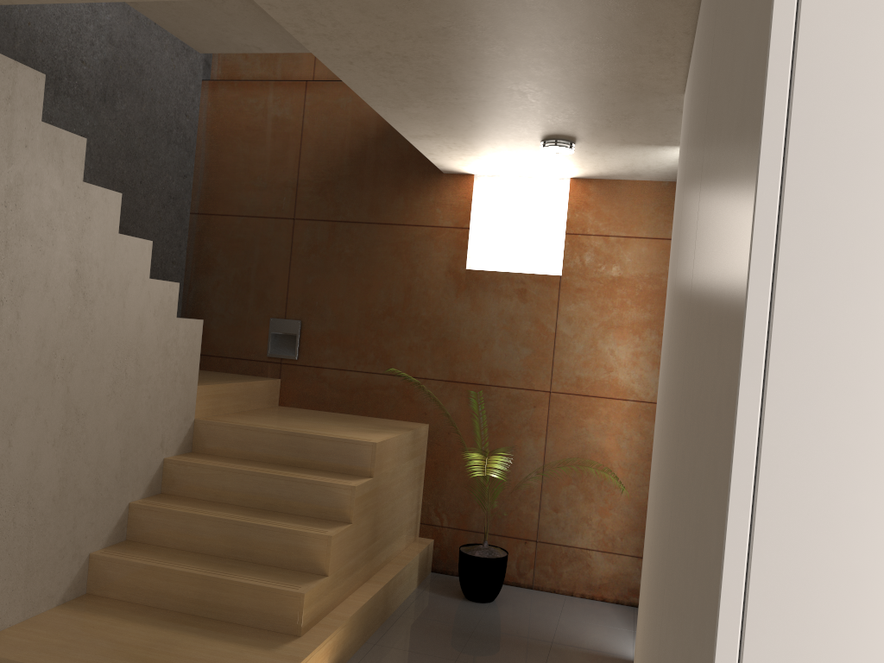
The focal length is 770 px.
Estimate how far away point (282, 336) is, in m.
5.107
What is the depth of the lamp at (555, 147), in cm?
390.0
